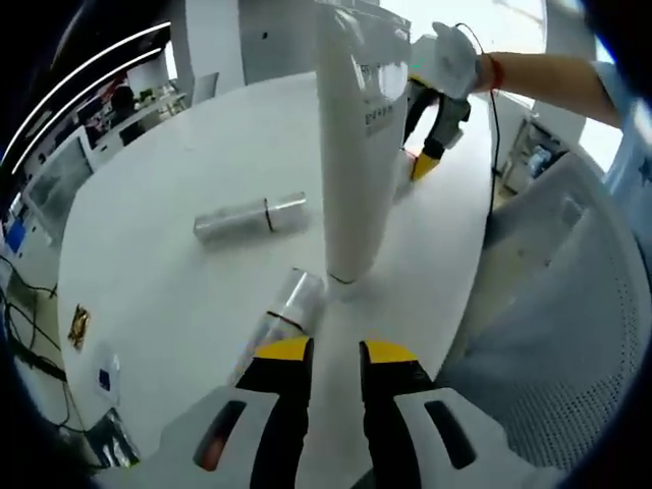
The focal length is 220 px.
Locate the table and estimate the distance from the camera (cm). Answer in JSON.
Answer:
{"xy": [153, 295], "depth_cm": 16.8}

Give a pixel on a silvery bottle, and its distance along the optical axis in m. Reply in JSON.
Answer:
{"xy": [250, 217], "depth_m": 0.194}

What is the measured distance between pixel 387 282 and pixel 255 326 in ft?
0.39

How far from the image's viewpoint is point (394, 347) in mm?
94

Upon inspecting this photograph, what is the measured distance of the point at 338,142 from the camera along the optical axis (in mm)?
67

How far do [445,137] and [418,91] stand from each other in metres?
0.07

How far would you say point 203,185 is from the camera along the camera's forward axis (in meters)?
0.28

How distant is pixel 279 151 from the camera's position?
0.33m

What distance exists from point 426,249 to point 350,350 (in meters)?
0.13

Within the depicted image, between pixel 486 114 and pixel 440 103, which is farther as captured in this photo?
pixel 486 114

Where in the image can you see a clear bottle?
(279,316)

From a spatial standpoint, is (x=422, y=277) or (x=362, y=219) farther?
(x=422, y=277)

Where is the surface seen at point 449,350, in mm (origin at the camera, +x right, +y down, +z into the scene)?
(98, 88, 143)

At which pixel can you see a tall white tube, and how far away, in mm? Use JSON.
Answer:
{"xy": [351, 133], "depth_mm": 64}

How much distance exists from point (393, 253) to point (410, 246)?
0.069ft

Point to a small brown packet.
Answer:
(77,325)

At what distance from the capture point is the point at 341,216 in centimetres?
9.7

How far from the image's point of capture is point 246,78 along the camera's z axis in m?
2.43

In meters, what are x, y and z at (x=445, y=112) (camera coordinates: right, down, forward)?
(0.129, -0.147, 0.183)

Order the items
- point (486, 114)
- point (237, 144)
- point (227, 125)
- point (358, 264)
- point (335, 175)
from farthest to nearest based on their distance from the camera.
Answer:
point (486, 114) > point (227, 125) > point (237, 144) > point (358, 264) > point (335, 175)

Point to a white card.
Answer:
[106,376]

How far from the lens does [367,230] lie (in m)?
0.11

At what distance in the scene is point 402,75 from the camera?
6.5 cm
